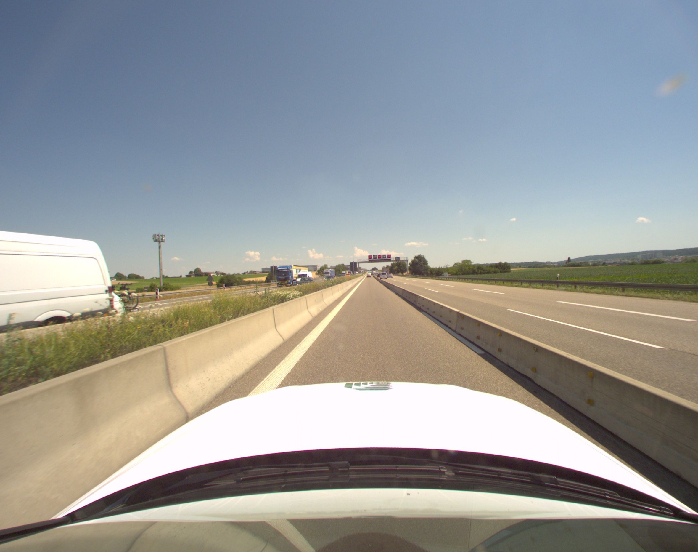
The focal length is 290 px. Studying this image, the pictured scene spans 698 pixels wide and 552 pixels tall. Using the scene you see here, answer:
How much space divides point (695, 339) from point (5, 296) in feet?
45.9

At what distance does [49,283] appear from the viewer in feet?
21.6

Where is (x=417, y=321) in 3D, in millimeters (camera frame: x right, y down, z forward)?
(2216, 1437, 9059)

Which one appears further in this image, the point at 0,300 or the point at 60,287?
the point at 60,287

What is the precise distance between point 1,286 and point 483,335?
365 inches

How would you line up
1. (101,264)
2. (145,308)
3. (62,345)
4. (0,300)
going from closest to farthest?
(62,345) → (145,308) → (0,300) → (101,264)

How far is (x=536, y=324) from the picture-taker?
8188 mm

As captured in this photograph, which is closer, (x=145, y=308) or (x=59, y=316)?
(x=145, y=308)

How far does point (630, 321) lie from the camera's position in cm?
814

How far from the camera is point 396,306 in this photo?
1354cm

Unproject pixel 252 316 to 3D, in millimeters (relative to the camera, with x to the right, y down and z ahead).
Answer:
(-1802, 743, 5510)

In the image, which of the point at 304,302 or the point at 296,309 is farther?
the point at 304,302

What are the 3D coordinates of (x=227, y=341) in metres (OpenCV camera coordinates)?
(-1.84, 0.98, 4.52)

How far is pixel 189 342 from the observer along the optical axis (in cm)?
366

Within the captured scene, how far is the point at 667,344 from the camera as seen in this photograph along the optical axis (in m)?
5.53

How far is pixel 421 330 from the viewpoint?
7.58 meters

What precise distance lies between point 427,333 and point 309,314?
4313mm

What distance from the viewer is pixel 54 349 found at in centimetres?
340

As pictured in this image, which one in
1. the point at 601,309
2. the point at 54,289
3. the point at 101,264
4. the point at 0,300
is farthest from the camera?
the point at 601,309

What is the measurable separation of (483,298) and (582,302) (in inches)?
189

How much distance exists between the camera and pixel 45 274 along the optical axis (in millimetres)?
6535

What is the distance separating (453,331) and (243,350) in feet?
17.0

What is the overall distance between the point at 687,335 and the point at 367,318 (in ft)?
26.3
